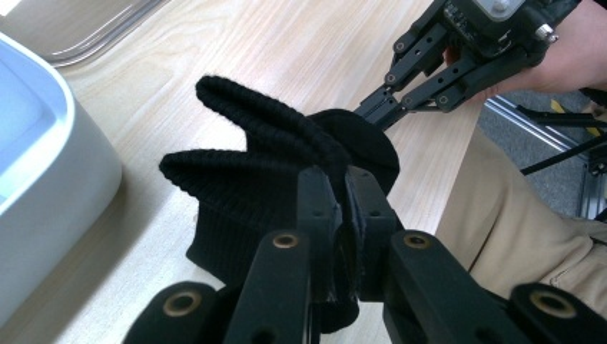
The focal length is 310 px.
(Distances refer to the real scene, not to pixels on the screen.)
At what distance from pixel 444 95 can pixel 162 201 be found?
0.20m

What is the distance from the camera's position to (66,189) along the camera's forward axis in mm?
136

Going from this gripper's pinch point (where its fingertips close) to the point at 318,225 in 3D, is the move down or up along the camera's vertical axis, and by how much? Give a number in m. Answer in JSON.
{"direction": "down", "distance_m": 0.017}

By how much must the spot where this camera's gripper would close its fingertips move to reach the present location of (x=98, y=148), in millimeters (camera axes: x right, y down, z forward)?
(-106, -7, 44)

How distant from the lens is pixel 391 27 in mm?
298

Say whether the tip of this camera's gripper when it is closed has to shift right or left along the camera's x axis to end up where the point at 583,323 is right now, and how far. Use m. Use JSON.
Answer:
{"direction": "right", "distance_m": 0.040}

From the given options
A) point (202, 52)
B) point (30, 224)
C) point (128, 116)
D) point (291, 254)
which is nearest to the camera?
point (291, 254)

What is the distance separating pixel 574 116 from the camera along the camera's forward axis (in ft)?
3.63

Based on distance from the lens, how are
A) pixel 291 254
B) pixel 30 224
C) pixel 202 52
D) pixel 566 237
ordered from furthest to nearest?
1. pixel 566 237
2. pixel 202 52
3. pixel 30 224
4. pixel 291 254

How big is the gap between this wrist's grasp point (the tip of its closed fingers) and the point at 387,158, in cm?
11.7

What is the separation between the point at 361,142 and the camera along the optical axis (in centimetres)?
21.0

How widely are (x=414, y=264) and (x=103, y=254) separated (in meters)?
0.19

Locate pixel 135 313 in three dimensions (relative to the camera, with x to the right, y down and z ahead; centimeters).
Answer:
(-9.6, 8.1, 17.6)

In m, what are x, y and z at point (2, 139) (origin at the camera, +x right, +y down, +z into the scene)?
(-0.178, -0.019, 0.182)

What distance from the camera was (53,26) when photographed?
0.22 meters

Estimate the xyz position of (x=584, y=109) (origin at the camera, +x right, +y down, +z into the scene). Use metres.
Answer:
(1.137, -0.253, 1.248)

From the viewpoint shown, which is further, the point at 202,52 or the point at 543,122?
the point at 543,122

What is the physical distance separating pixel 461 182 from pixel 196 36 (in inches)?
11.78

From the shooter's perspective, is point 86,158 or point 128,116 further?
point 128,116

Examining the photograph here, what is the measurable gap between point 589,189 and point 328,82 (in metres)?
1.32

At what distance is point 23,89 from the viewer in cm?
17.5

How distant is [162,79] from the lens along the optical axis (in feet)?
0.75

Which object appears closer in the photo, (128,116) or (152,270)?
(152,270)

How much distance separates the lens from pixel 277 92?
24.6cm

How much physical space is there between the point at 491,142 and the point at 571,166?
1.10 meters

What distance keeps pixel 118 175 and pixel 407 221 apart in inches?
7.78

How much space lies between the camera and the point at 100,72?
0.719 ft
